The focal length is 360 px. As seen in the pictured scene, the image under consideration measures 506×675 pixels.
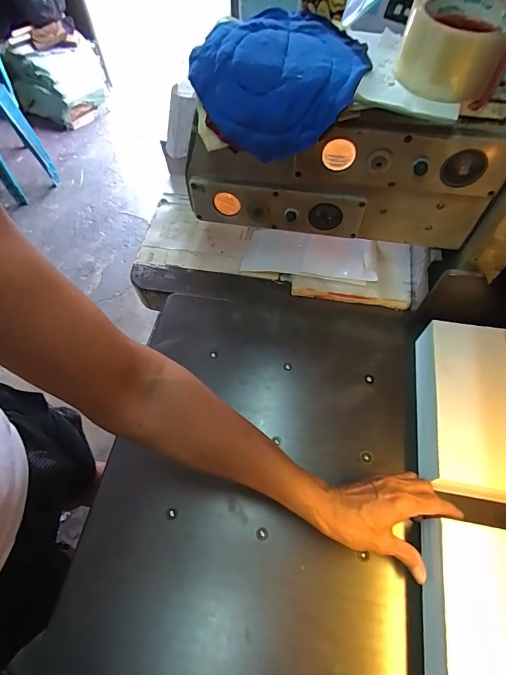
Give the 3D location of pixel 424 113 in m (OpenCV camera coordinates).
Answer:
(0.154, -0.200, 0.343)

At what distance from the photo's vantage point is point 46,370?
250mm

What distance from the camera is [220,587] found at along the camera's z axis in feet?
1.313

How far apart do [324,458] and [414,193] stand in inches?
13.76

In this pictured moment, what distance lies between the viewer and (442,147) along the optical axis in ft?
1.301

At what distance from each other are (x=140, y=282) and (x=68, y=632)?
19.48 inches

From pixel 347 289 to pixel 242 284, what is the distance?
6.95 inches

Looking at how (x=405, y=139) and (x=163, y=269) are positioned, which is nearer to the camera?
(x=405, y=139)

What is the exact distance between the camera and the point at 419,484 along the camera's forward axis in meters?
0.405

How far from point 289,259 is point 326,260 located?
0.067 metres

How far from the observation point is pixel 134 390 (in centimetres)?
29.5

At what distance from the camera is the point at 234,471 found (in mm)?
351

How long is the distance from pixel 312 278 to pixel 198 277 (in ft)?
0.648

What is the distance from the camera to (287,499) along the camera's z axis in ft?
1.194

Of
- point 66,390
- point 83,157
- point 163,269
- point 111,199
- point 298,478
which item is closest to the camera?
point 66,390

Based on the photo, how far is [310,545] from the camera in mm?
422

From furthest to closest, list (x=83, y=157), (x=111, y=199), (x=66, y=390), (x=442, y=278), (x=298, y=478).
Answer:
(x=83, y=157), (x=111, y=199), (x=442, y=278), (x=298, y=478), (x=66, y=390)

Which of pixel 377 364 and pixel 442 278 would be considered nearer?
pixel 442 278

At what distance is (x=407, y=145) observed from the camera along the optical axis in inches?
15.78

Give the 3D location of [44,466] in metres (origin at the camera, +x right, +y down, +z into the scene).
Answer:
(-0.264, 0.164, 0.446)

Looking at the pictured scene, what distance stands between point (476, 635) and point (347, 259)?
52.8cm

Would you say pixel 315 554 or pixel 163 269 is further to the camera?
pixel 163 269

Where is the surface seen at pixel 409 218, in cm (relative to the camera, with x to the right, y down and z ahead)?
(20.5, -15.5, 49.2)
